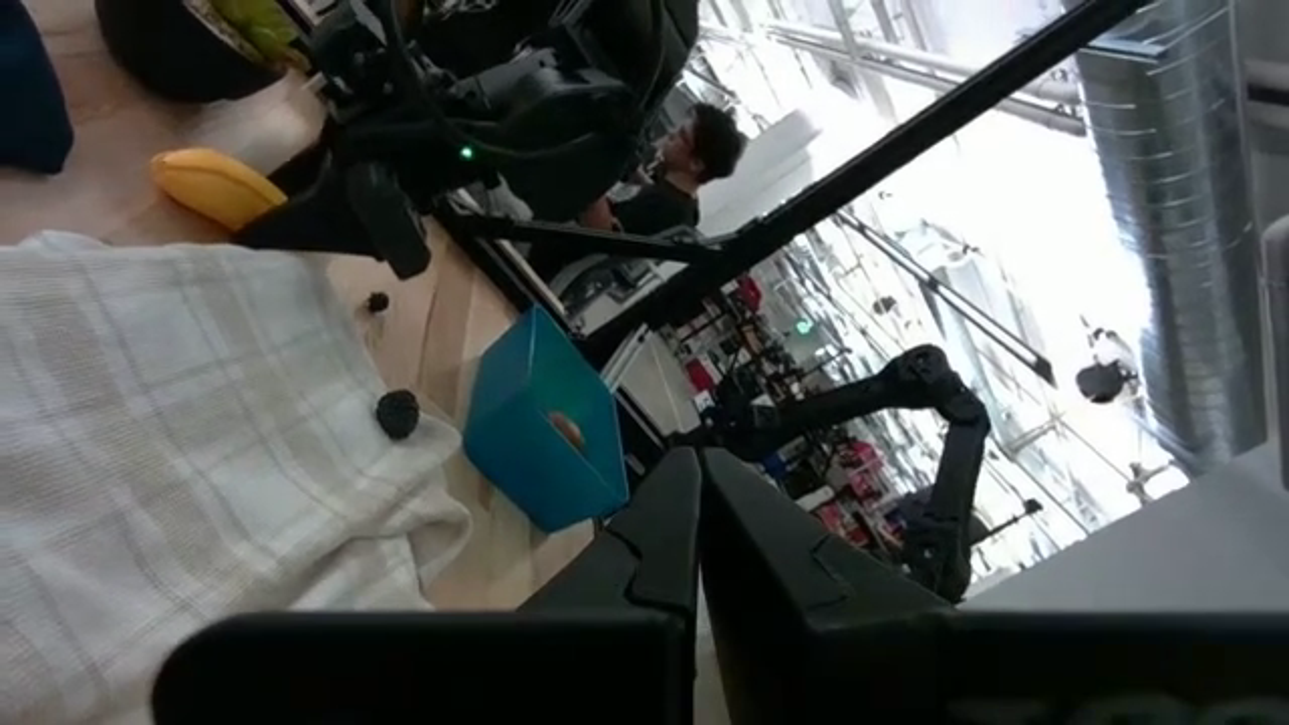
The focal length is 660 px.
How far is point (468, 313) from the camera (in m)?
0.660
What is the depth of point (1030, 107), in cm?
313.6
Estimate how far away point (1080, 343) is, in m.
3.660
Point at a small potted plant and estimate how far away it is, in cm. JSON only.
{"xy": [208, 51], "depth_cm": 38.6}
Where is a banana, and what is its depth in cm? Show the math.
Pixel: (204, 178)
Opposite edges: (200, 214), (230, 157)
Apparent size = sqrt((230 - 200)^2 + (214 - 157)^2) = 64 px
Physical size ≈ 3.6 cm
Depth = focal length * physical size / apparent size = 660 * 3.6 / 64 = 37.1 cm
